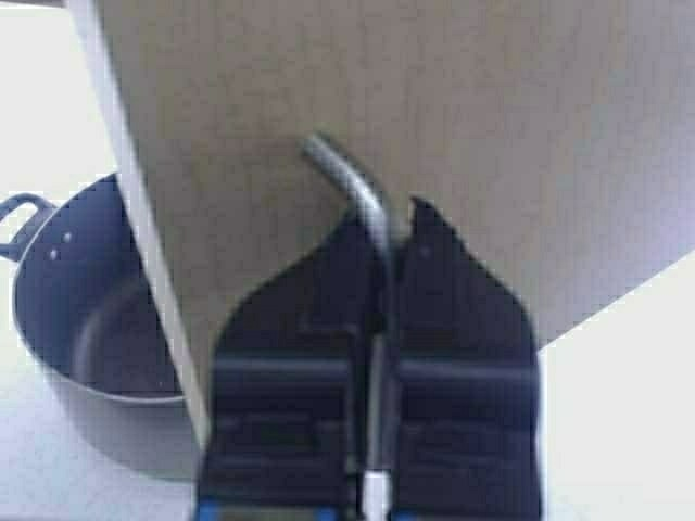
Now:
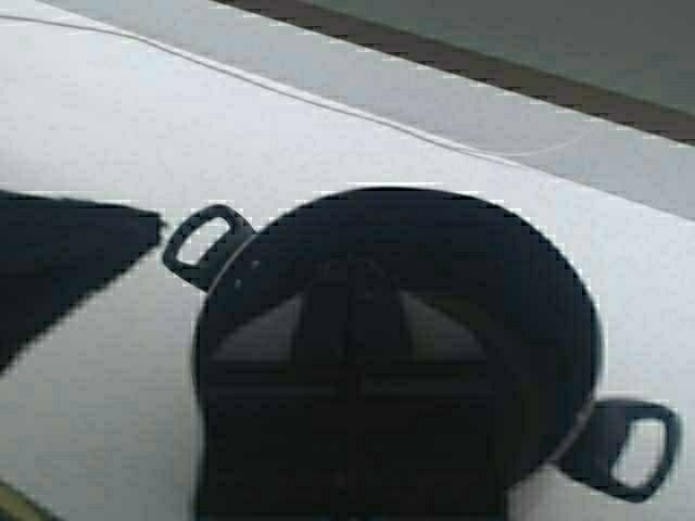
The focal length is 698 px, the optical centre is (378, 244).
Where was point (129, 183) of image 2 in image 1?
out of view
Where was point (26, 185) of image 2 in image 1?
out of view
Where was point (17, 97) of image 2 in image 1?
out of view
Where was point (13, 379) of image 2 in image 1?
out of view
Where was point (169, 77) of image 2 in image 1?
out of view
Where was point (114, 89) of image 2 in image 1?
out of view
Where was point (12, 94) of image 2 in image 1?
out of view
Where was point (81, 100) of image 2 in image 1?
out of view
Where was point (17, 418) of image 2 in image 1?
out of view
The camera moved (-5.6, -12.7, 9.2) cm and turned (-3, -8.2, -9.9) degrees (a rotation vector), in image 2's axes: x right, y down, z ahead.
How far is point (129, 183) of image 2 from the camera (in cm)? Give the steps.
Same point in image 1: out of view, so can't triangulate
Estimated depth ~ 69.5 cm
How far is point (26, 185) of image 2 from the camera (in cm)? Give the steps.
Same point in image 1: out of view, so can't triangulate
Estimated depth ~ 68.9 cm
